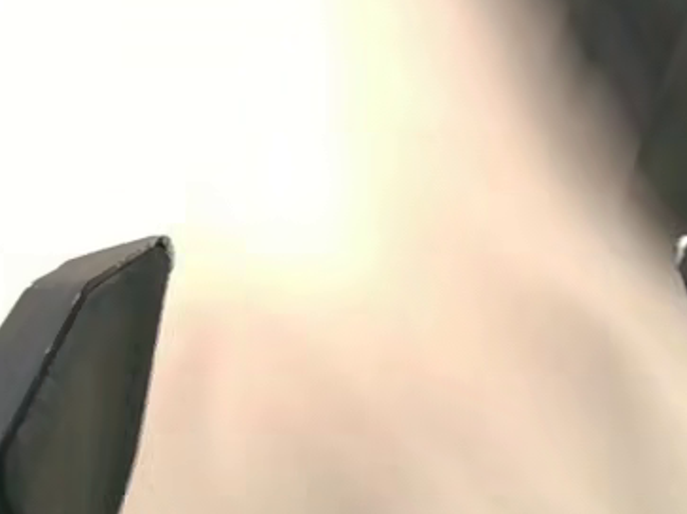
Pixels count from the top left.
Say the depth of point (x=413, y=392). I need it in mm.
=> The camera is 127 mm from point (x=413, y=392).
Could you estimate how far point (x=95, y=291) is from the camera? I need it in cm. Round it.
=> Roughly 8 cm.
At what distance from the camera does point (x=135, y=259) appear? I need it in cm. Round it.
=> I'd say 9 cm.
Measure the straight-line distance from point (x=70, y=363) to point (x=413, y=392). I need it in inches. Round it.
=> 3 in or so.
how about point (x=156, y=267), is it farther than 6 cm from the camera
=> Yes.
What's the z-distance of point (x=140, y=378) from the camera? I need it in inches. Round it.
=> 4 in from the camera.
